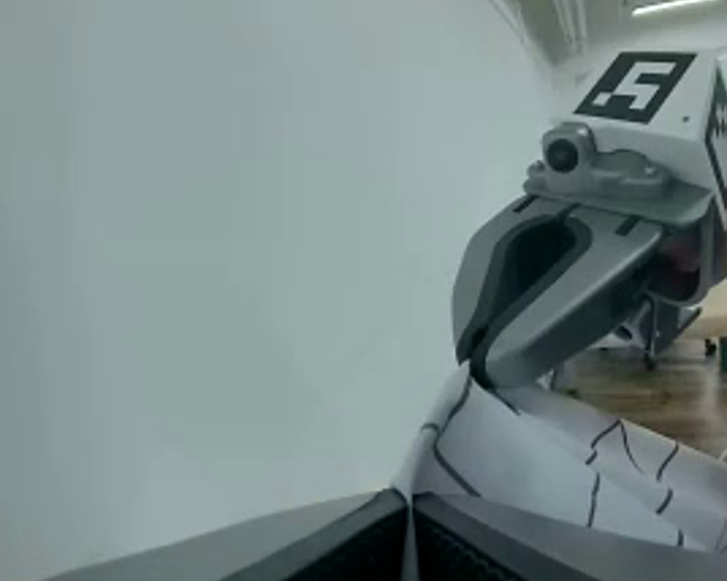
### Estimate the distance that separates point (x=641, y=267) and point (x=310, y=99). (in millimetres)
My estimate is 568 millimetres.

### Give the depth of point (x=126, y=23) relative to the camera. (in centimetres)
Point (x=126, y=23) sits about 35.8 centimetres away.

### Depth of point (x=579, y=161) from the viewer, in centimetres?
Roughly 18.2 centimetres from the viewpoint.

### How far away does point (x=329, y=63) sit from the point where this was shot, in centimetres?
Looks like 65.1 centimetres.

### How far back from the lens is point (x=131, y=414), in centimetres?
The depth is 34.4 centimetres.

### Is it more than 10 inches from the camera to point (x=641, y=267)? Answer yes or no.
No

